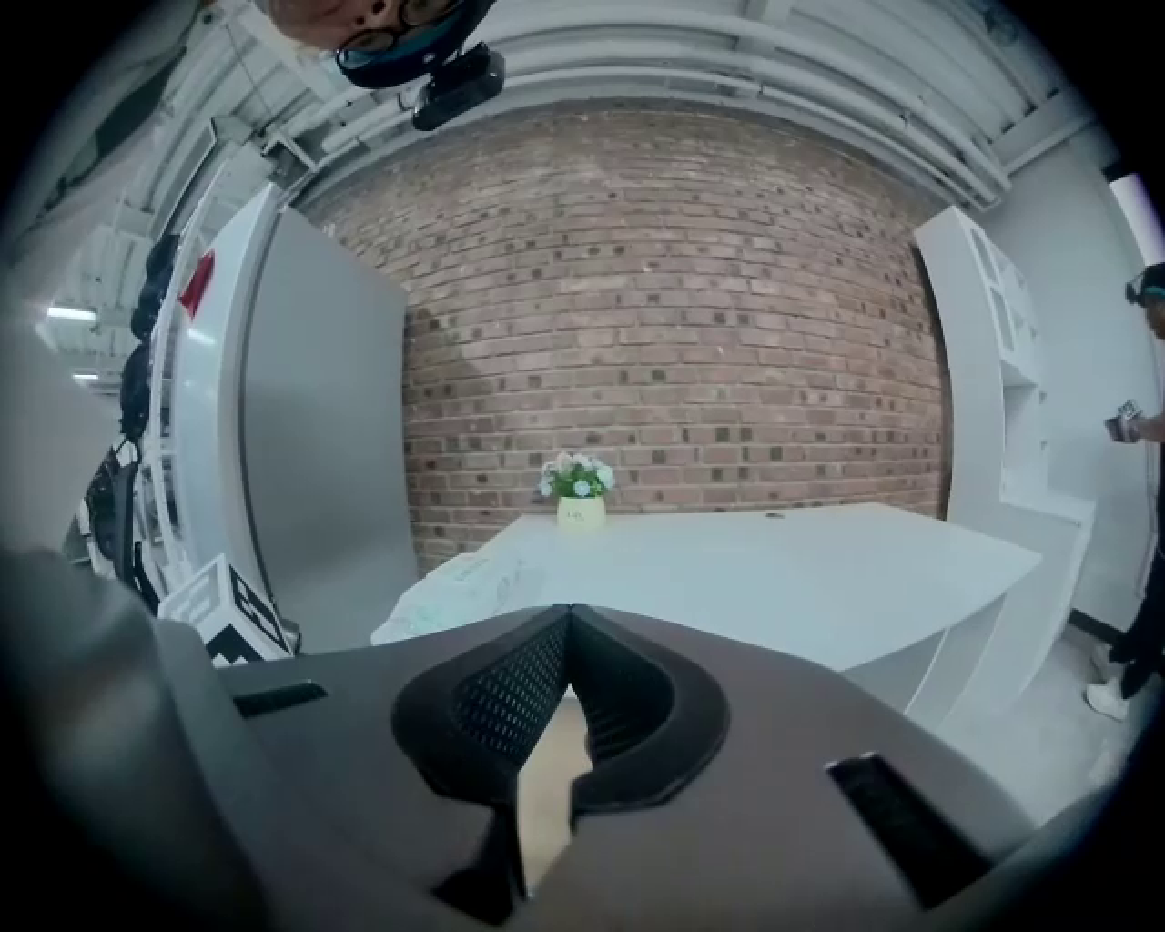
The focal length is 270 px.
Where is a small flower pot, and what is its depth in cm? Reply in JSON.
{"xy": [576, 512], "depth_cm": 66.2}
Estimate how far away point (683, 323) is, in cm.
72.1
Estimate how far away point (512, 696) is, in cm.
6.6
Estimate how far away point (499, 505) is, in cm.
83.1
